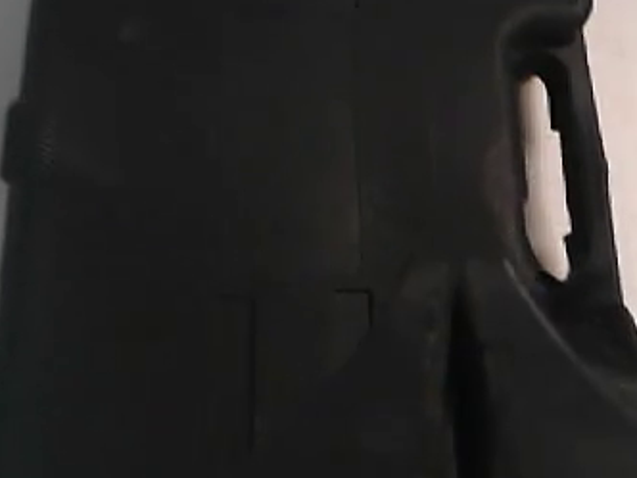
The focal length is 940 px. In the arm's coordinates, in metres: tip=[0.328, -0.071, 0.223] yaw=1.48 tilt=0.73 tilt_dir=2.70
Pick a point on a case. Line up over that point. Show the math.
Case: at (261, 100)
Going straight down, the gripper lands at: (277, 402)
Error right in the picture ≈ -0.011 m
Error up in the picture ≈ 0.097 m
Picture right, in the arm's axes = (cos(yaw), sin(yaw)) = (cos(1.48), sin(1.48)) = (0.091, 0.996)
Picture up, in the arm's axes = (-sin(yaw), cos(yaw)) = (-0.996, 0.091)
Move = error right × picture right + error up × picture up = -0.011 × (0.091, 0.996) + 0.097 × (-0.996, 0.091) = (-0.098, -0.002) m
New position = tip + move = (0.328, -0.071) + (-0.098, -0.002) = (0.230, -0.073) m
Distance to move = √((-0.098)² + (-0.002)²) = 0.098 m
Lined up before the move (within 0.02 m)? 0.098 ≥ 0.02, so no
